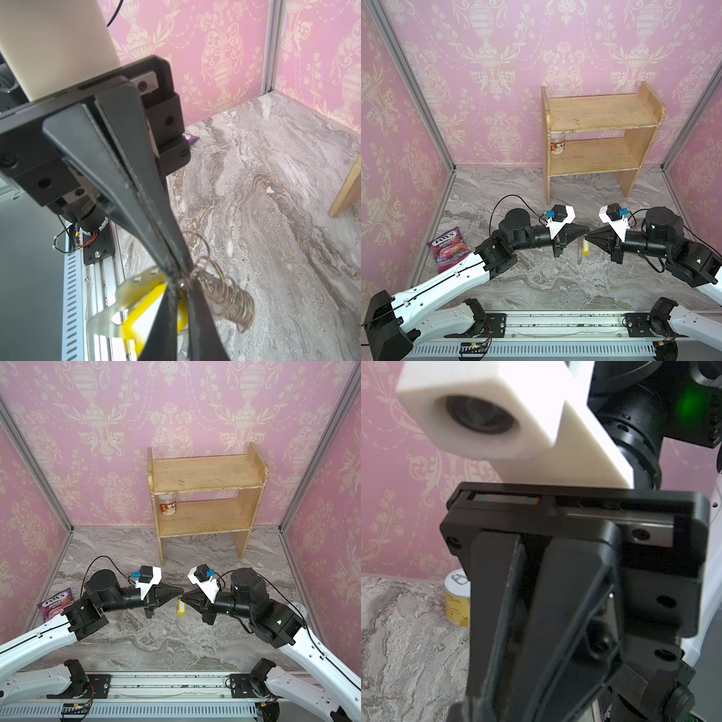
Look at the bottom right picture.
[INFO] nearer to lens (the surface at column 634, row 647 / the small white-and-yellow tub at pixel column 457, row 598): The surface at column 634, row 647.
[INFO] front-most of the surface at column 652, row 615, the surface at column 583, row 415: The surface at column 583, row 415.
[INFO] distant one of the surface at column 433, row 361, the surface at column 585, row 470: The surface at column 585, row 470.
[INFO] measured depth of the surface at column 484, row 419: 94 mm.
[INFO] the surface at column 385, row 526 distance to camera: 715 mm.
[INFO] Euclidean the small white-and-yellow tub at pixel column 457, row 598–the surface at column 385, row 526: 253 mm.
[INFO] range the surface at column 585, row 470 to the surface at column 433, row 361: 69 mm.
